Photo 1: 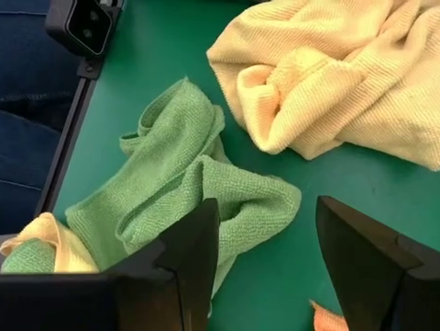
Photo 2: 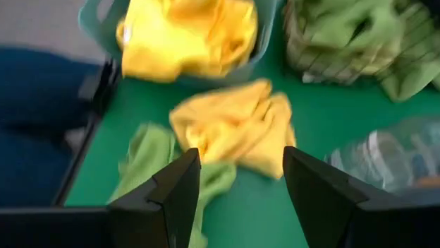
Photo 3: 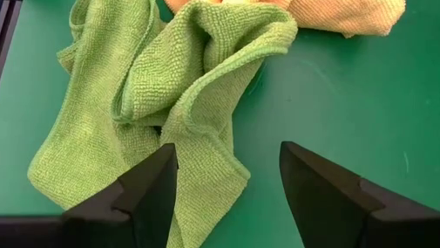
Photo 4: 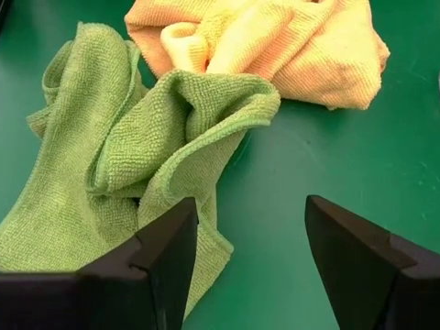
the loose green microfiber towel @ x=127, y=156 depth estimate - 6 inches
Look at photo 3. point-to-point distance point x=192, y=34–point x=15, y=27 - 8 inches
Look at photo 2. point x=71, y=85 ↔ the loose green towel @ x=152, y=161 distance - 15 inches
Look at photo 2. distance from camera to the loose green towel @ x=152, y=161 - 13 inches
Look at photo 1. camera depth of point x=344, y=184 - 9 inches
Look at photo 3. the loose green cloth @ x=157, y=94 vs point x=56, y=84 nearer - The loose green cloth @ x=157, y=94
